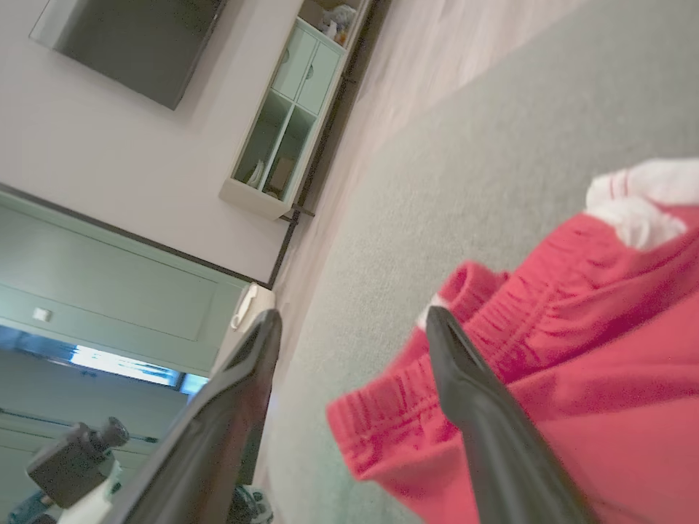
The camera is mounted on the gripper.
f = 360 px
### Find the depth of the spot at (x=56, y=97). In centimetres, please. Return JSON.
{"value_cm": 190.2}

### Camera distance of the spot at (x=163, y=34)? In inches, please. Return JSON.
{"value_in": 80.3}

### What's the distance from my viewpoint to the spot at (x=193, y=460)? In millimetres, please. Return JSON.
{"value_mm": 60}

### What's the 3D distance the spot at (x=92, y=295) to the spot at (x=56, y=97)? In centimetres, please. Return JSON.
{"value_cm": 113.8}

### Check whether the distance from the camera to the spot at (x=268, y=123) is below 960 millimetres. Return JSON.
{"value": false}

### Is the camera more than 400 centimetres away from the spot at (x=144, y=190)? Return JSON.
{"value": false}

